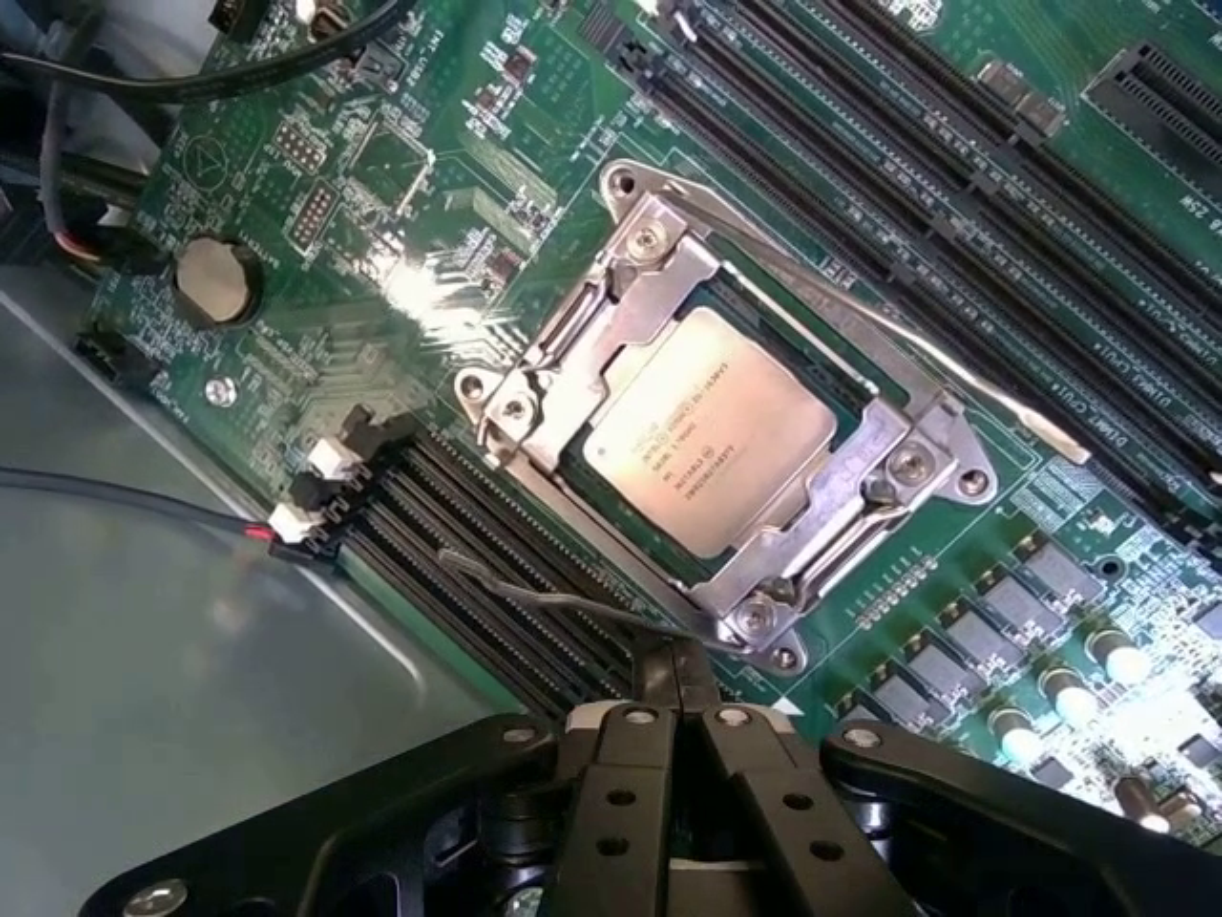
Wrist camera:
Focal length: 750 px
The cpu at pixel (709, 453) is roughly 0.043 meters across.
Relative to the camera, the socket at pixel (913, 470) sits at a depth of 0.150 meters.
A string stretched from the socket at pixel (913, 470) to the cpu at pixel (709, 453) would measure 0.041 meters.
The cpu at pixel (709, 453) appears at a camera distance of 0.157 meters.
